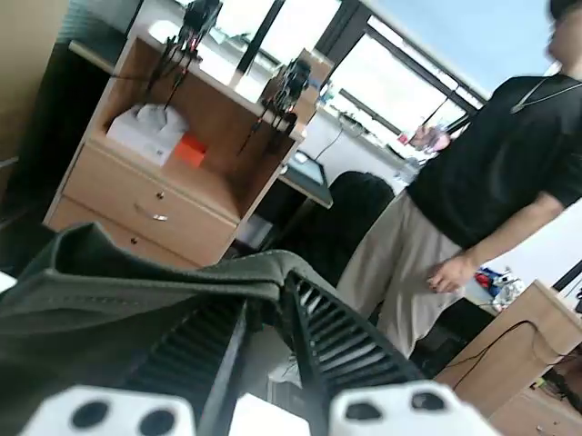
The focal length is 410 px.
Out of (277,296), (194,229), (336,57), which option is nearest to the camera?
(277,296)

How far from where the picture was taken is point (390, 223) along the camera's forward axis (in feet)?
4.757

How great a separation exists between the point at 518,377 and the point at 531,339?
15.0 cm

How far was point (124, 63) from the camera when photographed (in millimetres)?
1462

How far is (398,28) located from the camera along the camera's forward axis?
7.772 feet

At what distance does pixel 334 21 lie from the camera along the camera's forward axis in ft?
7.653

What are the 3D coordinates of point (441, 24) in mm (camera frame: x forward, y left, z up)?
(2393, -897, 1089)

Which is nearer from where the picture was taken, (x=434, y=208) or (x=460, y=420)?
(x=460, y=420)

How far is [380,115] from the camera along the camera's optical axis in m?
2.568

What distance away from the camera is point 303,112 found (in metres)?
1.577

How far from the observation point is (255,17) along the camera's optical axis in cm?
213.2

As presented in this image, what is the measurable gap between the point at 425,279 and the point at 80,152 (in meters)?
1.302

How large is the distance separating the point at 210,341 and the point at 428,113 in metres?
2.715

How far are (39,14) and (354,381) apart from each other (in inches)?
60.61

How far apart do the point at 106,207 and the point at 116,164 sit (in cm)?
18.5

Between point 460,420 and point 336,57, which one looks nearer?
point 460,420

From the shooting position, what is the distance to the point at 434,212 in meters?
1.316

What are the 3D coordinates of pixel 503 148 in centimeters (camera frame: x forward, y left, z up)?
(118.7, -62.1, 18.4)

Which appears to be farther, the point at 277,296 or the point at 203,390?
the point at 277,296

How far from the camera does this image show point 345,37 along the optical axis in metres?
2.372

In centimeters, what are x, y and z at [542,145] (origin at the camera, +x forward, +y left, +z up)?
(114.5, -70.8, 18.5)

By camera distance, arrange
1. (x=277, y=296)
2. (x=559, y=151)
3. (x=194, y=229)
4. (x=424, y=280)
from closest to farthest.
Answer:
(x=277, y=296) → (x=559, y=151) → (x=424, y=280) → (x=194, y=229)

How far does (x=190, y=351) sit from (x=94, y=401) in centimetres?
2.4
